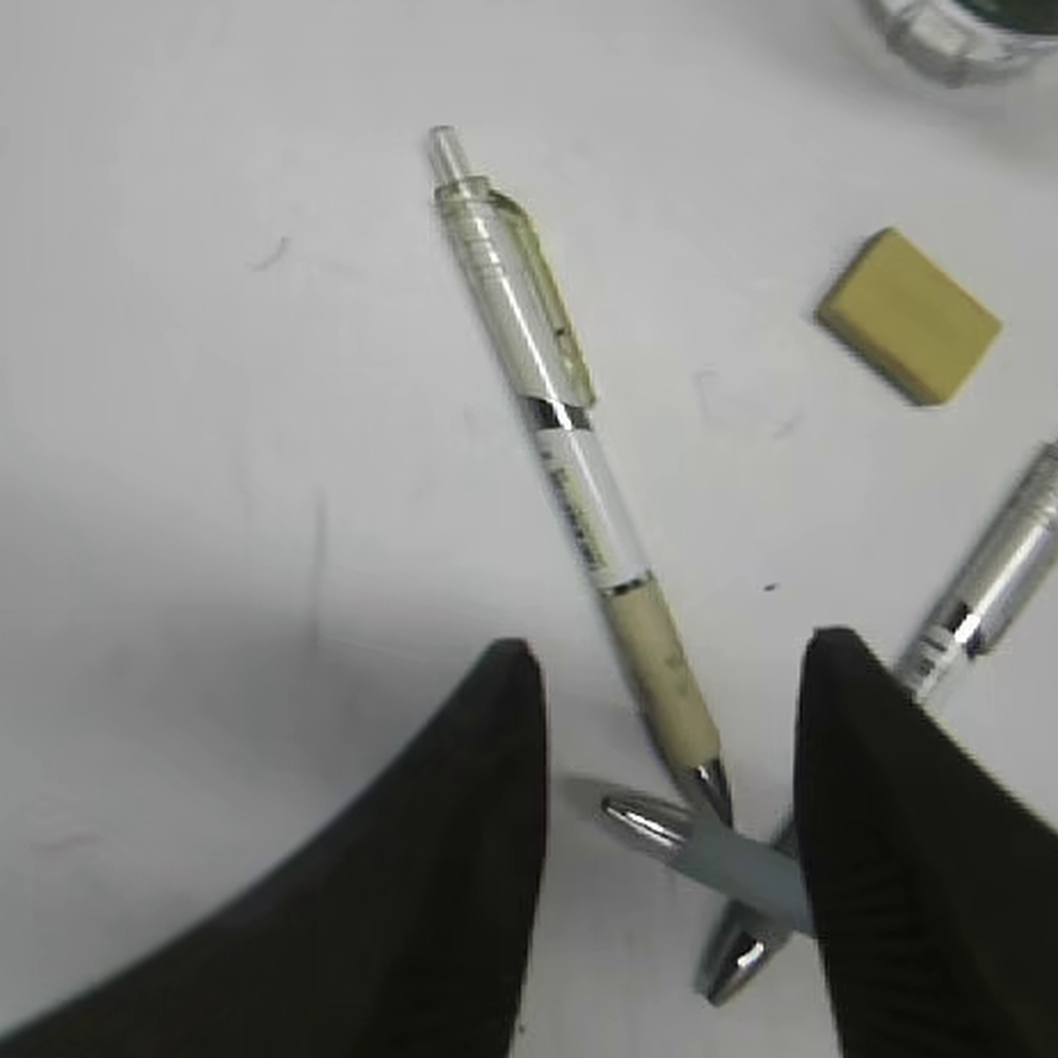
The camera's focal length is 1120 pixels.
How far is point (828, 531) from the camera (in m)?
0.236
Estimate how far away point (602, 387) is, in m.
0.227
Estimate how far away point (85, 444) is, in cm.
20.9
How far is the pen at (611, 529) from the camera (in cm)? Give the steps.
Physical size ≈ 14.9 cm
Endpoints: (447, 128), (730, 818)
Size in pixels = √((730 − 447)² + (818 − 128)²) = 746 px
Distance = focal length × physical size ÷ size in pixels = 1120 × 14.9 ÷ 746 = 22.4 cm
